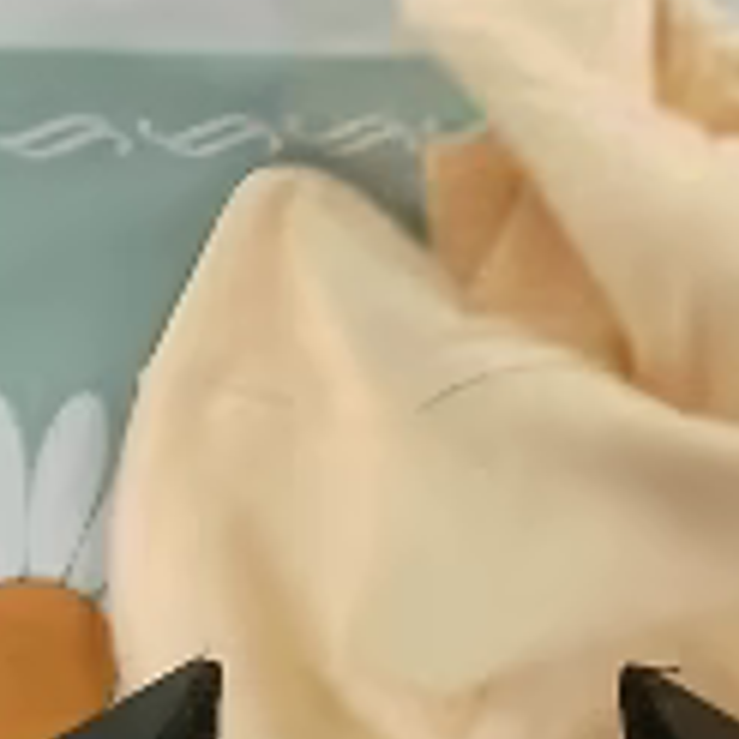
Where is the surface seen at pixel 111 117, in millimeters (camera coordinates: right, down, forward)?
(-56, -55, 325)

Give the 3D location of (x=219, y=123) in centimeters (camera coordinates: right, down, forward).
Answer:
(-3.4, -5.6, 33.5)

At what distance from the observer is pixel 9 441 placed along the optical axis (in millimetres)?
308

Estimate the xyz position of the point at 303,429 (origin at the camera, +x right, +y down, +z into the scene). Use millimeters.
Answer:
(-15, 14, 326)

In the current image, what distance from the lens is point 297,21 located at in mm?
345

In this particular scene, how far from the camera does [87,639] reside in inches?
12.14

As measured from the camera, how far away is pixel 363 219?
339 mm

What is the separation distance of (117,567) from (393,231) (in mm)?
102

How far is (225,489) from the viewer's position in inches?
12.65

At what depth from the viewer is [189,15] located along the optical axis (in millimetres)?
335

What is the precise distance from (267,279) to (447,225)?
1.99 inches

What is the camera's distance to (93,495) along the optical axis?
0.31 meters

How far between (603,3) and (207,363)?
14.2cm

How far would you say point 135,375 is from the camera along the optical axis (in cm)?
32.0

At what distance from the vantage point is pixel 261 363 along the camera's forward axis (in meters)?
0.33

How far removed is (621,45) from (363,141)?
75 millimetres

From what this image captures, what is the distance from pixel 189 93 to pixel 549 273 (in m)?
0.10
